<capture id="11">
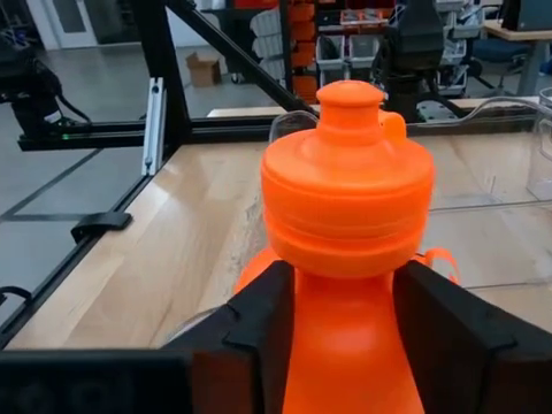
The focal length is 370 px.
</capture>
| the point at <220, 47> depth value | 536 millimetres |
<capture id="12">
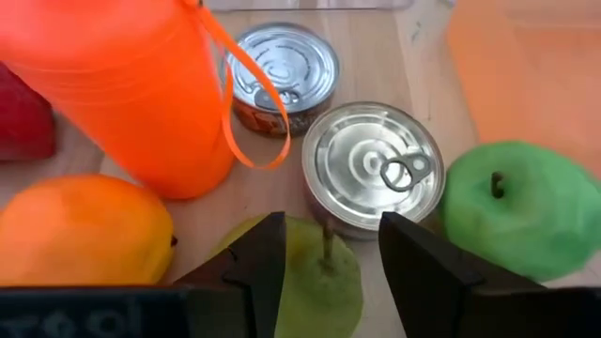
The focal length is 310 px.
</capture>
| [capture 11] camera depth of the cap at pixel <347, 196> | 79 millimetres |
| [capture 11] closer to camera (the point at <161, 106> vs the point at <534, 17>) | the point at <161, 106> |
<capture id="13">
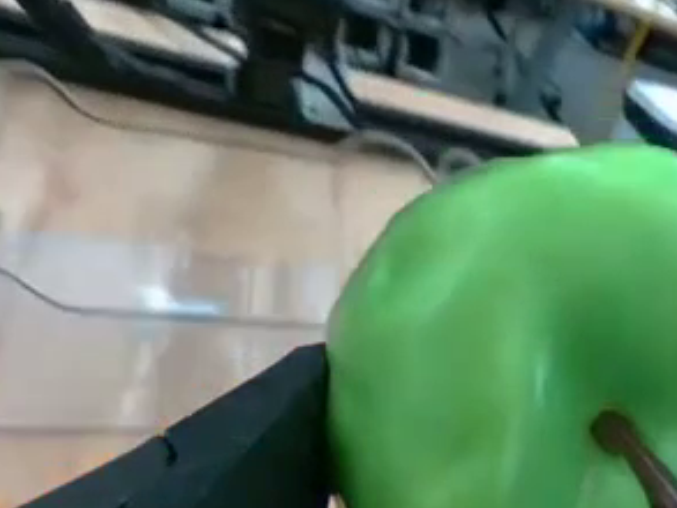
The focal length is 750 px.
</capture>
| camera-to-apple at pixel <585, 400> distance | 80 millimetres |
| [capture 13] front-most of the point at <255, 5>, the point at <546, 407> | the point at <546, 407> |
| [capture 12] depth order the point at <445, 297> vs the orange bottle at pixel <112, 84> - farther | the orange bottle at pixel <112, 84> |
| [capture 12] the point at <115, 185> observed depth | 147 millimetres |
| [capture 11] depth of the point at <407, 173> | 82 millimetres |
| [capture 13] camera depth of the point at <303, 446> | 89 millimetres |
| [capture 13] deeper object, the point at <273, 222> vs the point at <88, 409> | the point at <273, 222> |
